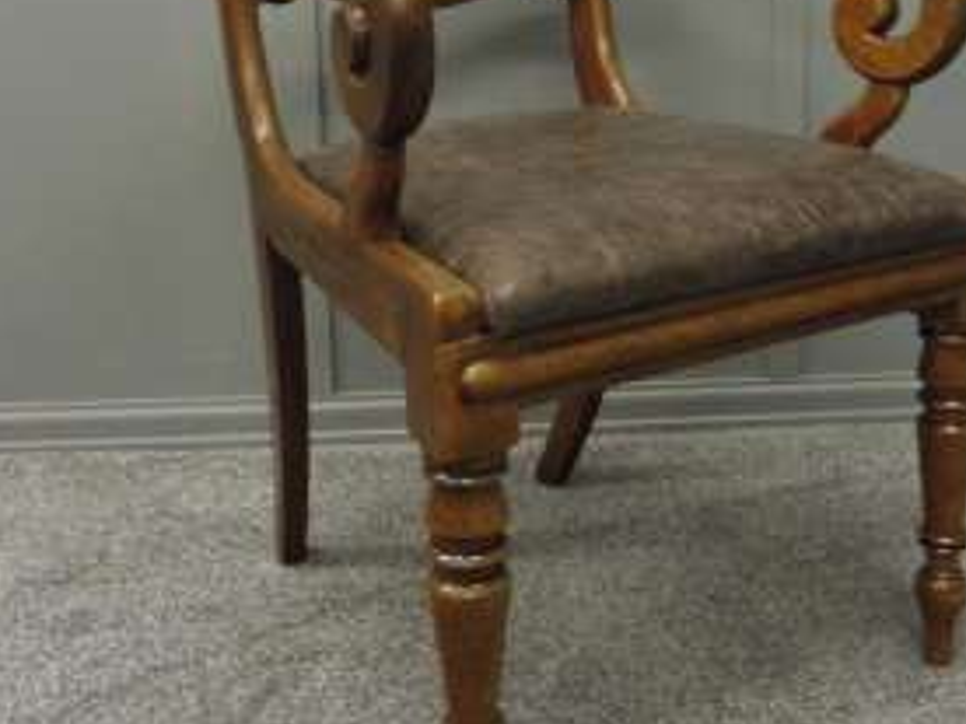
**Ignore everything else; how wide is the tapered back leg near (285, 396) (feet)?**
0.1 feet

